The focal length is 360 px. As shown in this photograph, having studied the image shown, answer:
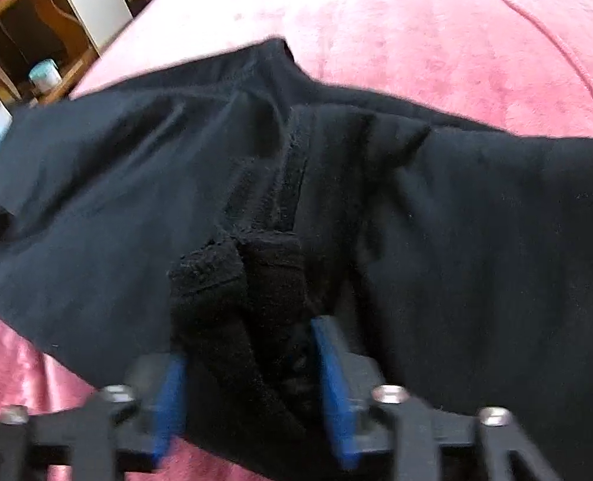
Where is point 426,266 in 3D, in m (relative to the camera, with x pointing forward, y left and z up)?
(0.156, -0.058, -0.012)

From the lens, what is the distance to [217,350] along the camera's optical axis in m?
0.11

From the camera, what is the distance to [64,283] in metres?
0.19

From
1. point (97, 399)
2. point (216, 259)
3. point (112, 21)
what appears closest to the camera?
point (97, 399)

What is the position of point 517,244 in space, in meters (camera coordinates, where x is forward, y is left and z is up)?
(0.150, -0.105, -0.002)

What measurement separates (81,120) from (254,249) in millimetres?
249

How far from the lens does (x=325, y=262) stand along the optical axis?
0.16 meters

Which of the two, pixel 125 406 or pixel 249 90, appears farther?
pixel 249 90

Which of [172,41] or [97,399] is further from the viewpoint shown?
[172,41]

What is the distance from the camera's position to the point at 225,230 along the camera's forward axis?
191 mm

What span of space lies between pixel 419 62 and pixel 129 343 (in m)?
0.28

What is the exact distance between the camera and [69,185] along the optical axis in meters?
0.23

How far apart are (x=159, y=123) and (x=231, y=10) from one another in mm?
220

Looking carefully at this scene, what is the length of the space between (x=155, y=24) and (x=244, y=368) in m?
0.46

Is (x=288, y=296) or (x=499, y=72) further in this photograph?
(x=499, y=72)

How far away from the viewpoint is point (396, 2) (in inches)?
12.49

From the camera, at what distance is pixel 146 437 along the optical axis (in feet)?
0.22

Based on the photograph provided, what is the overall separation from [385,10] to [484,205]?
25.8 cm

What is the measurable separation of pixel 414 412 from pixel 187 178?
184 mm

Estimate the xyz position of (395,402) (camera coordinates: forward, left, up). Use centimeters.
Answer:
(7.8, -2.4, -3.7)

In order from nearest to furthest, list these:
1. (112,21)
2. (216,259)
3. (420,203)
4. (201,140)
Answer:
1. (216,259)
2. (420,203)
3. (201,140)
4. (112,21)

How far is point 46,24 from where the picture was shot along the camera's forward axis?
3.470ft

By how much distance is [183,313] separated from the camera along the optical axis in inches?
4.15
